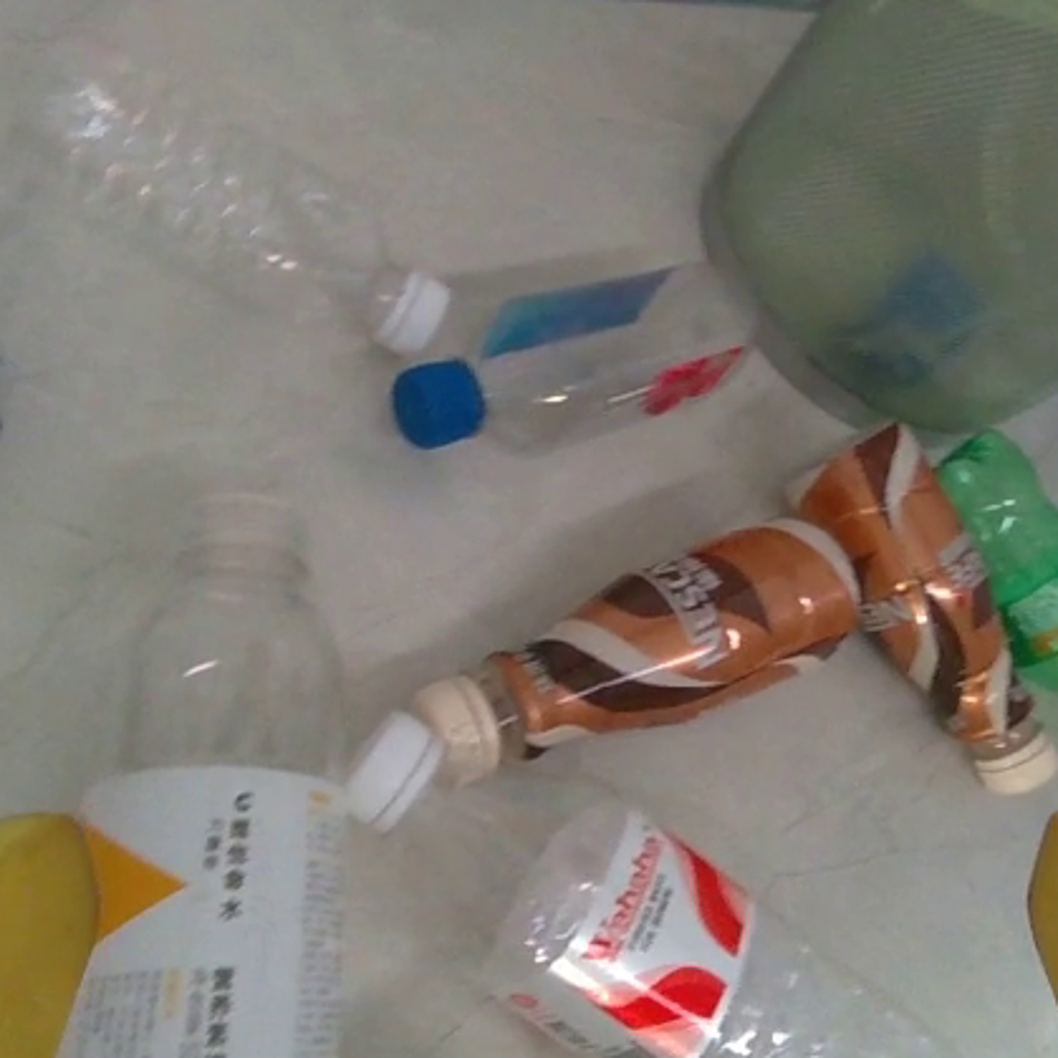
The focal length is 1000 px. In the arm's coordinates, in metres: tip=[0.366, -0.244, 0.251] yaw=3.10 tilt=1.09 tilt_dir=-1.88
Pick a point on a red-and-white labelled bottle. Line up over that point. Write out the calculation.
Red-and-white labelled bottle: at (632, 958)
Where the gripper would land: (233, 1013)
Offset right in the picture: about 0.104 m
Offset up in the picture: about 0.017 m
Picture right, in the arm's axes = (cos(yaw), sin(yaw)) = (cos(3.10), sin(3.10)) = (-0.999, 0.042)
Picture up, in the arm's axes = (-sin(yaw), cos(yaw)) = (-0.042, -0.999)
Move = offset right * picture right + offset up * picture up = 0.104 * (-0.999, 0.042) + 0.017 * (-0.042, -0.999) = (-0.105, -0.013) m
Goal = tip + move = (0.366, -0.244) + (-0.105, -0.013) = (0.261, -0.257) m
Length of the move = sqrt((-0.105)^2 + (-0.013)^2) = 0.106 m
Already lined up (within 0.02 m)? 0.106 >= 0.02, so no
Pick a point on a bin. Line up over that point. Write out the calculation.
Bin: at (1046, 162)
Where the gripper would land: (233, 1013)
Offset right in the picture: about 0.232 m
Offset up in the picture: about 0.281 m
Picture right, in the arm's axes = (cos(yaw), sin(yaw)) = (cos(3.10), sin(3.10)) = (-0.999, 0.042)
Picture up, in the arm's axes = (-sin(yaw), cos(yaw)) = (-0.042, -0.999)
Move = offset right * picture right + offset up * picture up = 0.232 * (-0.999, 0.042) + 0.281 * (-0.042, -0.999) = (-0.244, -0.271) m
Goal = tip + move = (0.366, -0.244) + (-0.244, -0.271) = (0.122, -0.515) m
Length of the move = sqrt((-0.244)^2 + (-0.271)^2) = 0.365 m
Already lined up (within 0.02 m)? 0.365 >= 0.02, so no
